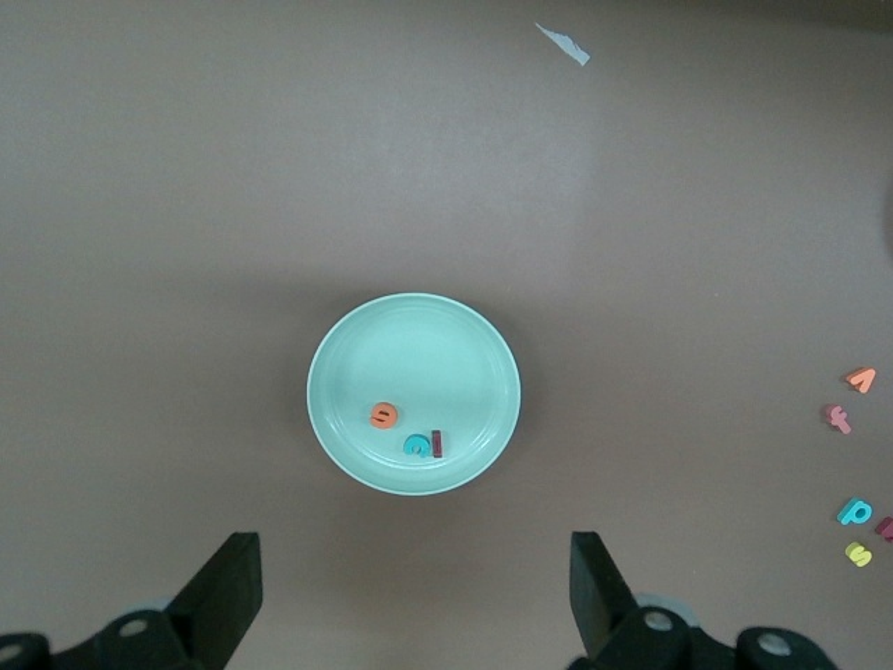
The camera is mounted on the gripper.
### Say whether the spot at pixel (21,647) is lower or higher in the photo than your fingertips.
The spot at pixel (21,647) is lower in the photo.

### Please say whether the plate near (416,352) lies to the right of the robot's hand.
nope

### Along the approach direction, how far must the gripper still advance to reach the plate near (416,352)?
Around 35.4 centimetres forward.

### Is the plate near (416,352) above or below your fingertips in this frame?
The plate near (416,352) appears above the fingertips in the frame.

